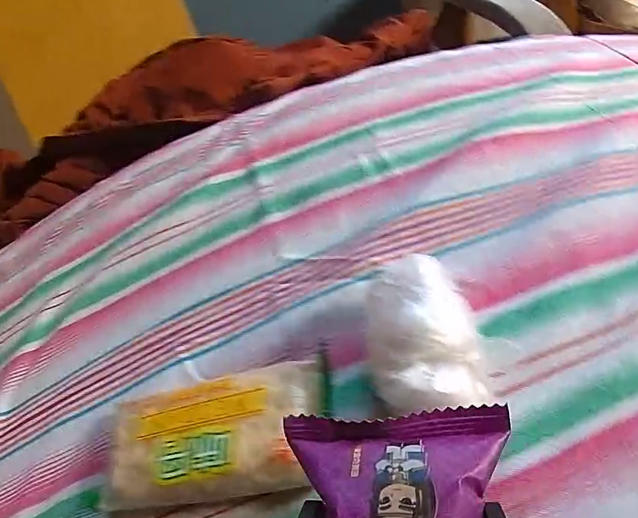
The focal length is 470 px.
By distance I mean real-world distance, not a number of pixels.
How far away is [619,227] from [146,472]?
0.24m

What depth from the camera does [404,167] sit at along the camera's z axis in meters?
0.28

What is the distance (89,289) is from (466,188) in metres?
0.24

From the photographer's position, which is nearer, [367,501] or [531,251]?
[367,501]

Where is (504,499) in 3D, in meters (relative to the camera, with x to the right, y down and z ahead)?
(0.062, 0.079, 0.134)

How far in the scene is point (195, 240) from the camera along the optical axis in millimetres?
287

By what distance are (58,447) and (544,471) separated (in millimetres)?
234

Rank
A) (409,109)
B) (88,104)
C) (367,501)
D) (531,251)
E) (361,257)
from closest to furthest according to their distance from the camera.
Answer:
(367,501) → (531,251) → (361,257) → (409,109) → (88,104)

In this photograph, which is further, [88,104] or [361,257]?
[88,104]

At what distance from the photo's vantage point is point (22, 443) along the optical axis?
0.22 meters

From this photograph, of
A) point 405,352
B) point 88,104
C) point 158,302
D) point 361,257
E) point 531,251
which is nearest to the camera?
point 405,352

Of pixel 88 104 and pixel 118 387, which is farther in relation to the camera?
pixel 88 104

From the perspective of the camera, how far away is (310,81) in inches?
18.33

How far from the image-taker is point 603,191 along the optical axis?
0.22 metres

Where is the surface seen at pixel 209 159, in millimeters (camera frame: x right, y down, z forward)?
(-84, -80, 354)

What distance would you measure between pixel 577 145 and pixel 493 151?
0.06 metres

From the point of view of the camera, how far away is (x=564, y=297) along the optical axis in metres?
0.18

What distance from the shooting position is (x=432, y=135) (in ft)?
0.97

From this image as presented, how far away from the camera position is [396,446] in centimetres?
10.4

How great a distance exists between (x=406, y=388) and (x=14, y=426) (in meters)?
0.24

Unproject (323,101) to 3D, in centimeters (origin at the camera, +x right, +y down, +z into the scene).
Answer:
(-0.1, -12.8, 36.8)

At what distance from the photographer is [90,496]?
0.605 ft

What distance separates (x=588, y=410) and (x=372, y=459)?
3.84 inches
